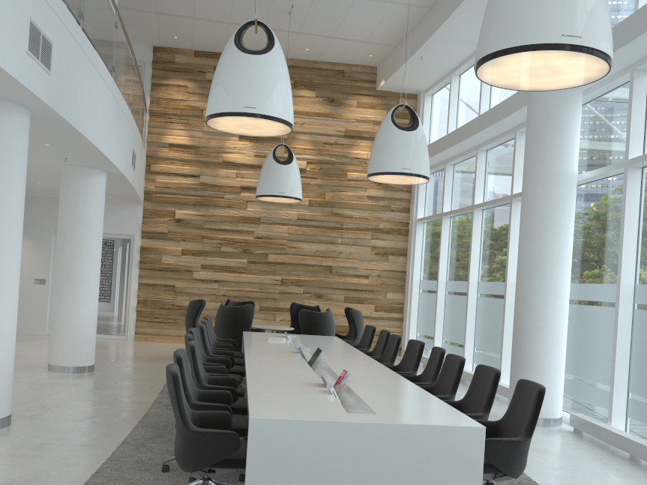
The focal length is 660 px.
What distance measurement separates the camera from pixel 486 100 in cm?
1243

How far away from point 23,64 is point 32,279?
1024 centimetres

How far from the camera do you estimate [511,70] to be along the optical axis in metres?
4.55

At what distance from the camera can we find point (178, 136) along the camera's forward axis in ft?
50.1

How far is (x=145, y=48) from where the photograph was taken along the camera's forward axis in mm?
15351

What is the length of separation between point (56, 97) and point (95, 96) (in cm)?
162

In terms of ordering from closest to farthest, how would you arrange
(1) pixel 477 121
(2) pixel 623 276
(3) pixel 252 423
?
(3) pixel 252 423 < (2) pixel 623 276 < (1) pixel 477 121

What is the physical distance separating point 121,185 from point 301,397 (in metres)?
8.25

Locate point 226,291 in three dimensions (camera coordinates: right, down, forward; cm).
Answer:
(-223, 112, 1516)

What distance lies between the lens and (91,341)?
32.9 feet

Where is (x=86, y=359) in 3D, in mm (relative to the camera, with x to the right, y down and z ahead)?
(-3582, 1768, 9938)

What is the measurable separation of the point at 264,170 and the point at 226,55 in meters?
5.86

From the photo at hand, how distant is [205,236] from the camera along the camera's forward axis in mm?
15175

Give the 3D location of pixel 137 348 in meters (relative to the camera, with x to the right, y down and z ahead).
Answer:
(-3.84, 2.18, 13.58)

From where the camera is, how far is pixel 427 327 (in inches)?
574

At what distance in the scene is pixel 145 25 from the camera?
14.1 m

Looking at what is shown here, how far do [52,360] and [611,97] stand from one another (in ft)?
28.0

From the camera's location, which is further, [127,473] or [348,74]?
[348,74]

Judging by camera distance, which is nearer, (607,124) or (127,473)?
(127,473)

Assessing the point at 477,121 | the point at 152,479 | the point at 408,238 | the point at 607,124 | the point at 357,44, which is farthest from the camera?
the point at 408,238

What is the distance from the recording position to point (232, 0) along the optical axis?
12586 mm

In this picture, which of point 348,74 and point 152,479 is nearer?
point 152,479

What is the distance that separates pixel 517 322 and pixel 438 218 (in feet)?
20.0
